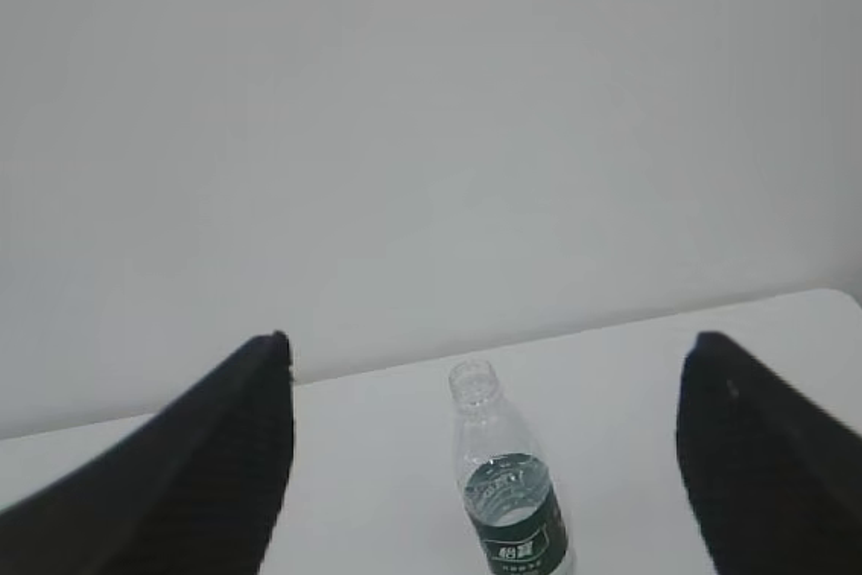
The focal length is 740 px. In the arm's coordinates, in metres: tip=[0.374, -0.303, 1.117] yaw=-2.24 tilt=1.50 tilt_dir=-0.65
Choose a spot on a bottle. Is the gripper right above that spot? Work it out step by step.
Bottle: pixel (513, 505)
Spot straight below the gripper: below the picture
Error right in the picture ≈ -0.026 m
Error up in the picture ≈ 0.226 m
Picture right, in the arm's axes = (cos(yaw), sin(yaw)) = (cos(-2.24), sin(-2.24)) = (-0.620, -0.784)
Picture up, in the arm's axes = (-sin(yaw), cos(yaw)) = (0.784, -0.620)
Move = error right · picture right + error up · picture up = -0.026 · (-0.620, -0.784) + 0.226 · (0.784, -0.620) = (0.193, -0.120) m
Target = tip + move = (0.374, -0.303) + (0.193, -0.120) = (0.567, -0.423) m
Distance to move = √(0.193² + (-0.120)²) = 0.227 m
Lined up (within 0.02 m)? 0.227 ≥ 0.02, so no
